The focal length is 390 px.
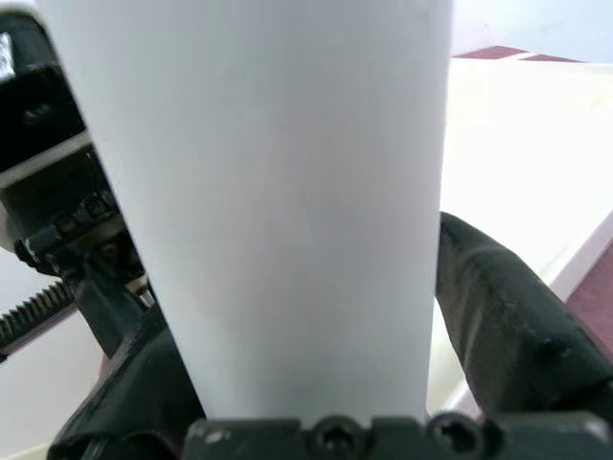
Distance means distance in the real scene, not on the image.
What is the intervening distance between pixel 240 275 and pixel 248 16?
0.036m

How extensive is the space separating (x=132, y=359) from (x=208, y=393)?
0.044 feet

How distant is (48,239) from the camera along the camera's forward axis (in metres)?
0.114

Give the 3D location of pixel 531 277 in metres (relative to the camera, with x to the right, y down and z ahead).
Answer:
(0.038, 0.009, 0.066)

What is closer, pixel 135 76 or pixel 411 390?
pixel 135 76

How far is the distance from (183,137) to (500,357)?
0.059 metres

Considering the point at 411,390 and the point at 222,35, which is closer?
the point at 222,35

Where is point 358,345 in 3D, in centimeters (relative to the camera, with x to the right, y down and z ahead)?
(0.8, 1.9, 6.1)

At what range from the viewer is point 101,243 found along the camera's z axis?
12.0cm

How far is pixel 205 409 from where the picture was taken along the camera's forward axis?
0.065m

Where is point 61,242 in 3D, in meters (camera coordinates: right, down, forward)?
(-0.073, 0.005, 0.115)

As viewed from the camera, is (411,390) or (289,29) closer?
(289,29)

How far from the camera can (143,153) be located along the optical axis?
5.6cm

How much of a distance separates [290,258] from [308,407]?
26mm

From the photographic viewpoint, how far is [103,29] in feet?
0.157

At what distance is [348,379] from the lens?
0.206ft

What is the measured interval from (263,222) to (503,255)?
45mm

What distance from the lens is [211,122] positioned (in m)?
0.051

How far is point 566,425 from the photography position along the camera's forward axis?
54mm

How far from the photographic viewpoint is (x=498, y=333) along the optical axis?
0.205 feet
